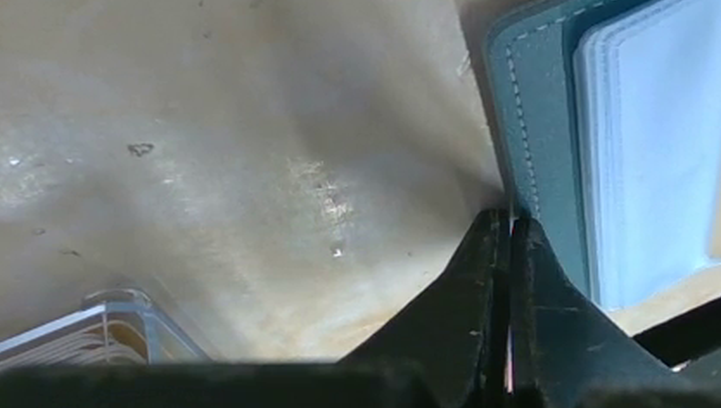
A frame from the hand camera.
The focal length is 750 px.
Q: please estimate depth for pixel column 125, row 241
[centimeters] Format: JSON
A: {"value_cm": 12.4}
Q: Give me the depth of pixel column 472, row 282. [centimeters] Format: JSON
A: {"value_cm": 10.5}
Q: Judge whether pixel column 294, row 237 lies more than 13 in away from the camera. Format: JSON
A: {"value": false}
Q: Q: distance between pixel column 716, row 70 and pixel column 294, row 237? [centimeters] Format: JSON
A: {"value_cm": 7.8}
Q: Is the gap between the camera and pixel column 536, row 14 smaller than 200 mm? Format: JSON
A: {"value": true}
